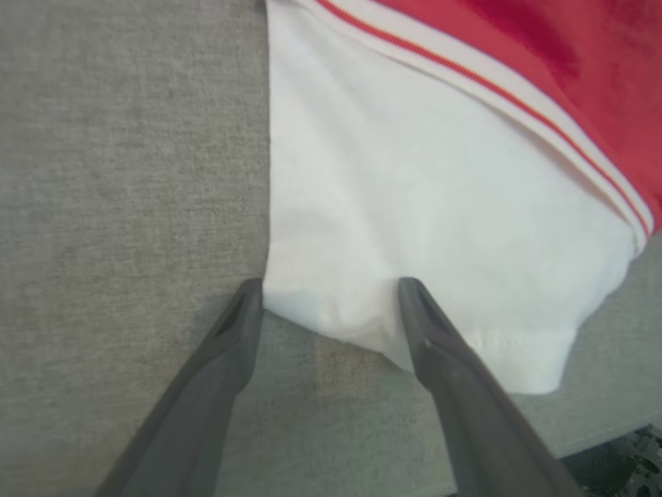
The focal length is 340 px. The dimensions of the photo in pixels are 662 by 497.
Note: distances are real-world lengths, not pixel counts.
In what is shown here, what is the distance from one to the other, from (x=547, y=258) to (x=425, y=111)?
0.219ft

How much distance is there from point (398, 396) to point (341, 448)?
0.078 feet

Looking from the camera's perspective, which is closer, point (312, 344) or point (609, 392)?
point (312, 344)

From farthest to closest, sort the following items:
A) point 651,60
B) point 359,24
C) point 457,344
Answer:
point 651,60
point 359,24
point 457,344

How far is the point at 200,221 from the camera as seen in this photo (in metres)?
0.095

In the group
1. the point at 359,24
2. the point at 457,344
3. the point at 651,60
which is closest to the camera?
the point at 457,344

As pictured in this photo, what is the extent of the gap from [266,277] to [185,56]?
67mm

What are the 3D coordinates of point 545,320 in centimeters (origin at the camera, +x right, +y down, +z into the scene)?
(7.9, 2.7, 12.1)

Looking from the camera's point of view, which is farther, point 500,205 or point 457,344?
point 500,205

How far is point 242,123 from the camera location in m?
0.100

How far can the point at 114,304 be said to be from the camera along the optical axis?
88 mm

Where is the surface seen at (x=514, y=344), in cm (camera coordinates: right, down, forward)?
(6.7, 3.5, 12.0)

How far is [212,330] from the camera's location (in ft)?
0.269

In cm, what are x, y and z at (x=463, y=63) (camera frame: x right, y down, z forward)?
(4.3, -6.0, 10.9)

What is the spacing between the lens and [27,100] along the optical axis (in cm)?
8.7

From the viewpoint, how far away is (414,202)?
4.32 inches

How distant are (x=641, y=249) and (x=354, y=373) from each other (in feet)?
0.398

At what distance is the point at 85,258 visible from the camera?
0.285ft

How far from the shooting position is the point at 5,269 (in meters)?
0.082

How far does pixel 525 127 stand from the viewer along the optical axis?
0.113 metres

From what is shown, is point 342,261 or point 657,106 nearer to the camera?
point 342,261

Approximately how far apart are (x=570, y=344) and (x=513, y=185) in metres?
0.068

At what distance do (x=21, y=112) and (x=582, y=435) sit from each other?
220 mm
